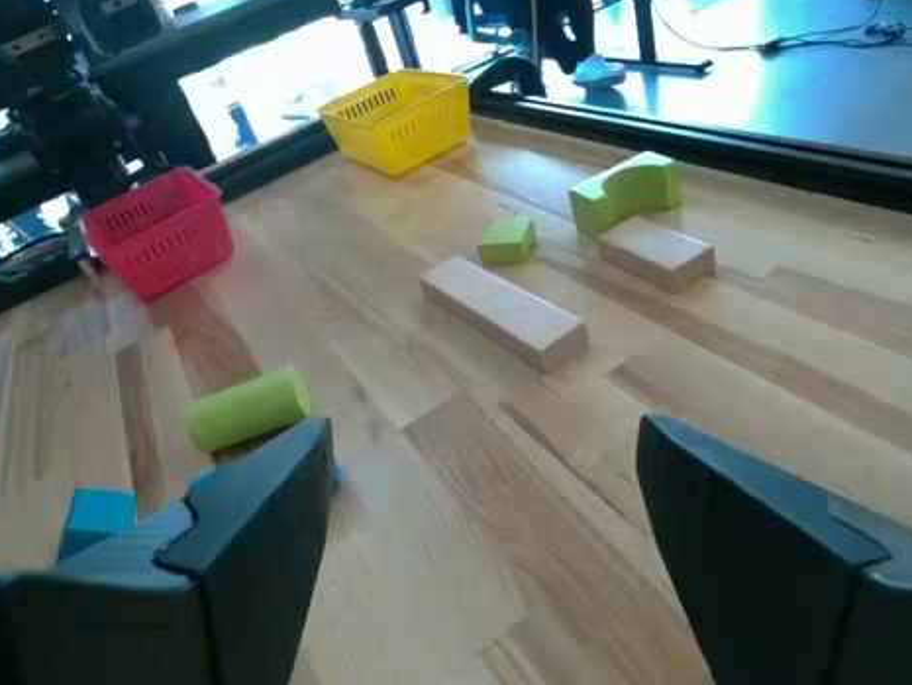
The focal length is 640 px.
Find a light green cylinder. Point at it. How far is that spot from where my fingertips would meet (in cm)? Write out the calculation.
Where the fingertips would meet: at (492, 441), depth ~ 10.9 cm
Light green cylinder: at (259, 407), depth ~ 33.2 cm
Forward = object depth - fingertip depth = 33.2 - 10.9 = 22.3 cm
Right of the fingertips ~ -10.0 cm
Down from the fingertips ~ 2.0 cm
Straight-line distance = sqrt(forward**2 + right**2 + down**2) = sqrt(22.3**2 + (-10.0)**2 + 2.0**2) = 24.5 cm
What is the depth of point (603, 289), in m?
0.353
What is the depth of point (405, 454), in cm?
29.7
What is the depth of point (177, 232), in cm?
51.4
